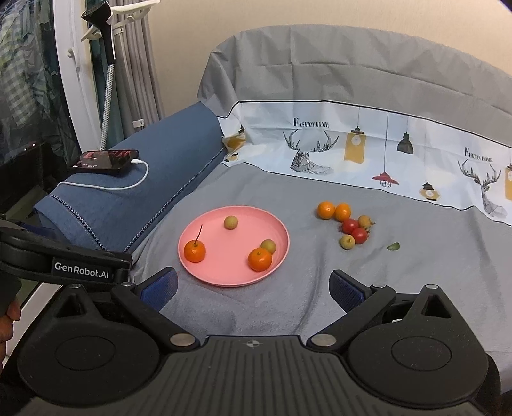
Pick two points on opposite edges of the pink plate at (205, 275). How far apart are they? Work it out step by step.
Real size ≈ 19.8 cm
Opposite edges: (178, 251), (289, 241)
Size in the image = √((289 − 178)² + (251 − 241)²) = 111 px
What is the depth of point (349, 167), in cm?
64.4
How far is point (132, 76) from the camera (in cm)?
81.7
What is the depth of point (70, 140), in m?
1.464
